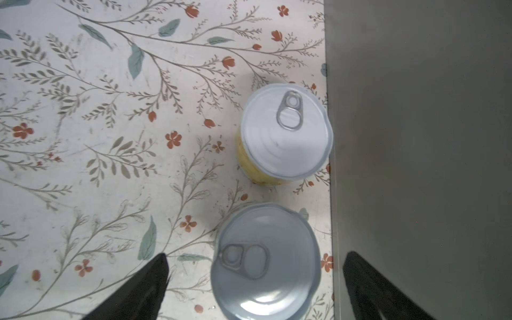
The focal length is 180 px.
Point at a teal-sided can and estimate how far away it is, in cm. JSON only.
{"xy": [265, 267], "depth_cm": 11.8}
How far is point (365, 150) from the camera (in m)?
0.16
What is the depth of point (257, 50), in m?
0.22
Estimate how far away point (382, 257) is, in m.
0.13
